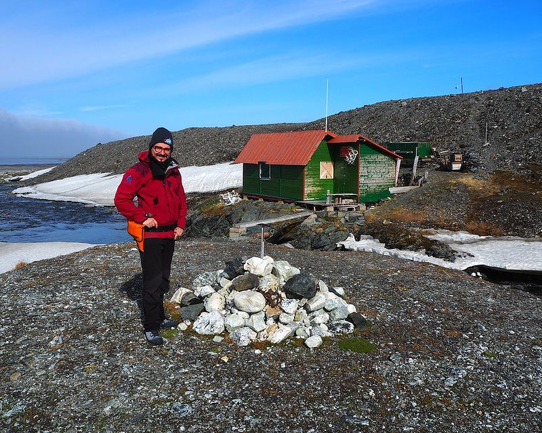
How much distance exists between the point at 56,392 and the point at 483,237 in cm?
1860

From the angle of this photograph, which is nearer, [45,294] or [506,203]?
[45,294]

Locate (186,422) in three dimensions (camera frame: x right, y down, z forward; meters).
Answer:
(-1.01, 2.47, 5.12)

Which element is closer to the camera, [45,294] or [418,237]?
[45,294]

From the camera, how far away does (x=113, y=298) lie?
366 inches

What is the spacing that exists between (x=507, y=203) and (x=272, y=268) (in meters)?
19.2

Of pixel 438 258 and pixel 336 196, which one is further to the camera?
pixel 336 196

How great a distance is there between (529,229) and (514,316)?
12561mm

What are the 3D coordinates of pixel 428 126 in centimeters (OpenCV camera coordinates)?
(1789, -1027, 4856)

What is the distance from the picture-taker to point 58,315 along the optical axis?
325 inches

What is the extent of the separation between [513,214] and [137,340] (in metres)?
20.5

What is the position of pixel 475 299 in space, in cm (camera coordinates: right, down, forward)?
(509, 206, 1062)

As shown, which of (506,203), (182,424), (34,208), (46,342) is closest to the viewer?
(182,424)

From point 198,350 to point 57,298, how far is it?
419 centimetres

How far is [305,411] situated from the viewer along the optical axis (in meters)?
5.46

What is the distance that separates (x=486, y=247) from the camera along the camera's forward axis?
58.3 feet

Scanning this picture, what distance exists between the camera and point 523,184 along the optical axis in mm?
27484

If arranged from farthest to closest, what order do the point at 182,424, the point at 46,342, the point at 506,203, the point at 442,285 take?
the point at 506,203 → the point at 442,285 → the point at 46,342 → the point at 182,424

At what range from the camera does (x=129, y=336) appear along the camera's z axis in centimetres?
735

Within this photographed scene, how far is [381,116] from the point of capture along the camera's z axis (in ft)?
186

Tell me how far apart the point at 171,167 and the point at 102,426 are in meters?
3.78

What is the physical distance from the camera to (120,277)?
11117 mm

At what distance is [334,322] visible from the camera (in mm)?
7867
